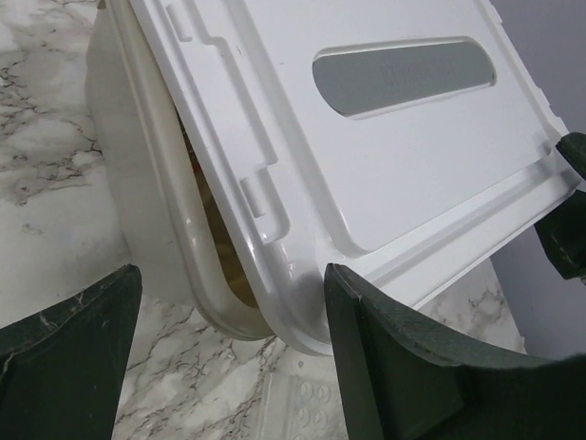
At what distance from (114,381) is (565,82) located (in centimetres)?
58.7

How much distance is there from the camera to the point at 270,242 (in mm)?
152

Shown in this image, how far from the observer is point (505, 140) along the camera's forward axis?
0.259 metres

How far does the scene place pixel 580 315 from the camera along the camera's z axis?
58.7 centimetres

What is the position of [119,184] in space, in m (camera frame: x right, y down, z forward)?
(-0.114, -0.023, 0.260)

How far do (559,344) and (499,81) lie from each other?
498mm

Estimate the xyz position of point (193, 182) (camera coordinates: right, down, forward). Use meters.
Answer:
(-0.039, -0.015, 0.158)

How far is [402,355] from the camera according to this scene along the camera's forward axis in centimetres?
7.8

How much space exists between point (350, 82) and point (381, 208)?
62mm

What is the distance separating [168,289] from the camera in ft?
0.782

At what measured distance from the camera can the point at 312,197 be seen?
169 millimetres

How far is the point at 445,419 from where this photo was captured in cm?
6.3

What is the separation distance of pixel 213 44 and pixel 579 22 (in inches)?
19.87

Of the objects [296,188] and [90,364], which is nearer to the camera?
[90,364]

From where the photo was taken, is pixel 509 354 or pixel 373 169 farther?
pixel 373 169

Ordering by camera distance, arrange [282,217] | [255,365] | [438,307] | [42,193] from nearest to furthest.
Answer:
[282,217] → [42,193] → [255,365] → [438,307]

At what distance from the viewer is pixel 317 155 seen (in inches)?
6.71

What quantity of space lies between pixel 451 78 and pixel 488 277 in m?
0.421

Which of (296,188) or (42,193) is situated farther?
(42,193)

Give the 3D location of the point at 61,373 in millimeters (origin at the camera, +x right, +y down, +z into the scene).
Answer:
(-47, 31, 79)

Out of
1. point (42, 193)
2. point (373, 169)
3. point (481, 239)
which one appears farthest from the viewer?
point (42, 193)

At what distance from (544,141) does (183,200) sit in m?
0.251

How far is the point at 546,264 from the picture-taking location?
0.594 meters
